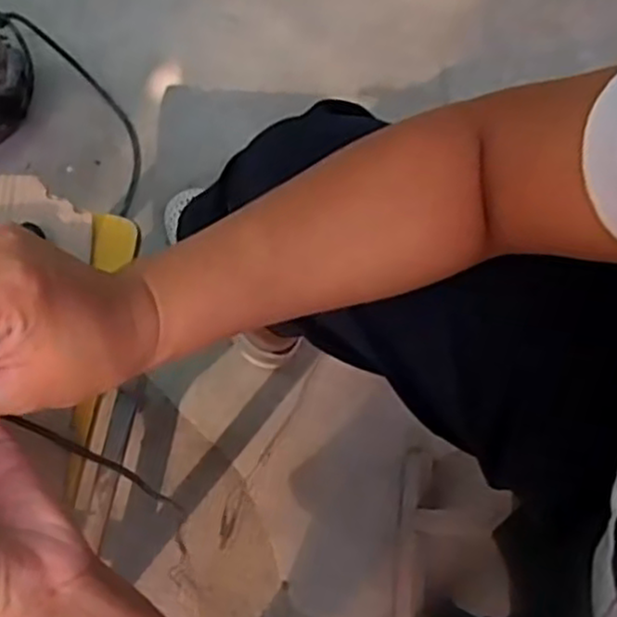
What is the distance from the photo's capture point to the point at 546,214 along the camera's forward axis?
0.366 metres

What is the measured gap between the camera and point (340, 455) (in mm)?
882

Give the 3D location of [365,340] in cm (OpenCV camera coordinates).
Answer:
(3.3, 2.4, 51.5)

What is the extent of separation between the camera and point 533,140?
371 mm

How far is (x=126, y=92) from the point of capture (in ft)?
3.278

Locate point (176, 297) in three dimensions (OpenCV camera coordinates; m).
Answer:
(-0.063, -0.005, 0.335)

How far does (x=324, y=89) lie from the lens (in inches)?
41.50

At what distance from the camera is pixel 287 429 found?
889mm

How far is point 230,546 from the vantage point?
827 millimetres

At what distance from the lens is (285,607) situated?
32.24 inches

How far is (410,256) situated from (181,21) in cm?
80.7

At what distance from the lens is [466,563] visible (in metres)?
0.846

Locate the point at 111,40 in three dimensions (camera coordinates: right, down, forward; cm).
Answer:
(-28.1, -37.1, 101.0)
